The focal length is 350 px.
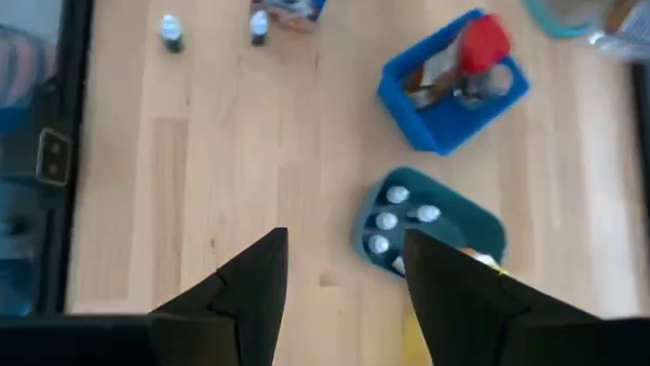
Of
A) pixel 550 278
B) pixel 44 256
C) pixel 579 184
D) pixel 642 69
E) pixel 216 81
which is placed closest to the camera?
pixel 44 256

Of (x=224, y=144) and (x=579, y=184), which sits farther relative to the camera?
(x=579, y=184)

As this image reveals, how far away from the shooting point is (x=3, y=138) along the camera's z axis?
0.883 feet

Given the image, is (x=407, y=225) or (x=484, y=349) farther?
(x=407, y=225)

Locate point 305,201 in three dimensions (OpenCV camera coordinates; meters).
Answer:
(-0.022, 0.020, 0.381)

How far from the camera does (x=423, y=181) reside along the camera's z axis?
0.366 m

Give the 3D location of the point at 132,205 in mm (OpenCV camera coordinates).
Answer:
(-188, 22, 336)

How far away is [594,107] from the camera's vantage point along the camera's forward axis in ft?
1.681

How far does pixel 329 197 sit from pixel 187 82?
194 mm

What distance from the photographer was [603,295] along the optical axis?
47.1 cm

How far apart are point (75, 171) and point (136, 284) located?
0.404 ft

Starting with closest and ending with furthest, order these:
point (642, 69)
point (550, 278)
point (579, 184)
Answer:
point (550, 278) → point (579, 184) → point (642, 69)

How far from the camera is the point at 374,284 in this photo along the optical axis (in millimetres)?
390

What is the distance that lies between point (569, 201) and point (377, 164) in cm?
28.2

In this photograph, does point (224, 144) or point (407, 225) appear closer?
point (224, 144)

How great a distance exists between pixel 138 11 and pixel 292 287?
33.1 centimetres

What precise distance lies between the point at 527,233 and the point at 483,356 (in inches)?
17.78

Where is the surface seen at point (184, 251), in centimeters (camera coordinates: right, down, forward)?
(-13.9, 6.7, 34.2)

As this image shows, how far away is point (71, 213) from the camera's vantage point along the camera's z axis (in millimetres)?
323

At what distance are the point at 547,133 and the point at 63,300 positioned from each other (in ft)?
1.957

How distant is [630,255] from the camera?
1.616 ft

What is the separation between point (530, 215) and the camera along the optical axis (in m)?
0.458

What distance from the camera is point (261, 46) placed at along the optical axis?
0.392 metres
